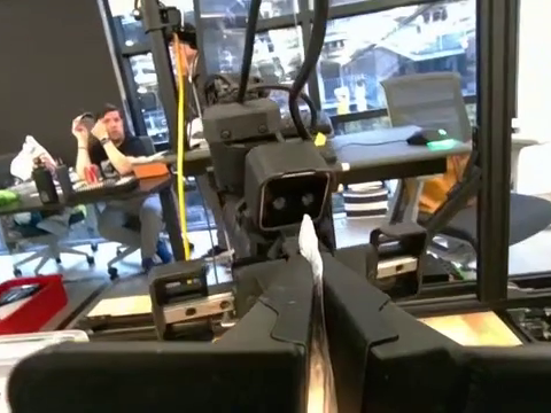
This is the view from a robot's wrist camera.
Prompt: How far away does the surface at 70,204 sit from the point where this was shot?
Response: 1.799 metres

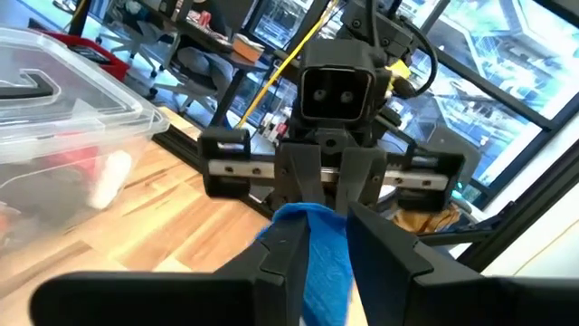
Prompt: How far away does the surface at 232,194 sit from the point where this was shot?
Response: 0.224 metres

